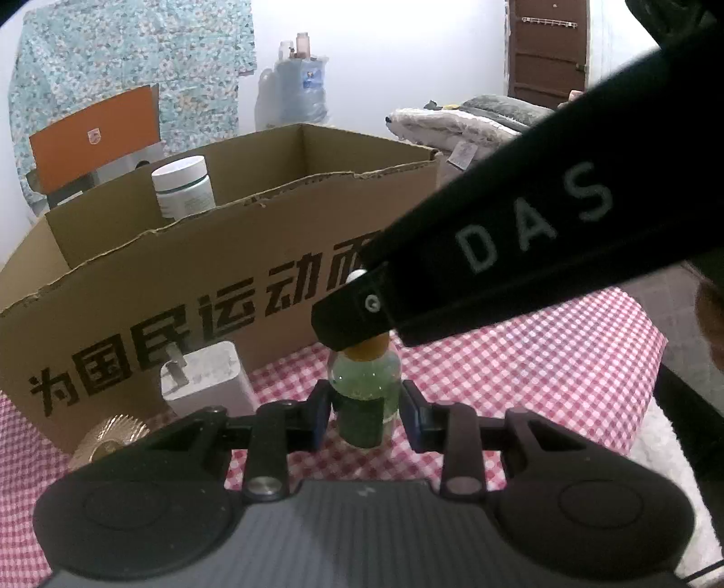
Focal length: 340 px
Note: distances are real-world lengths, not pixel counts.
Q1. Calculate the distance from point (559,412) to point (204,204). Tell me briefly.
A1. approx 12.7 inches

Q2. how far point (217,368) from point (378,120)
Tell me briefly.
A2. My estimate is 90.2 inches.

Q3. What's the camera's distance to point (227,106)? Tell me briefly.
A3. It's 57.9 inches away.

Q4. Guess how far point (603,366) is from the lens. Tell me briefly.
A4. Depth: 7.8 inches.

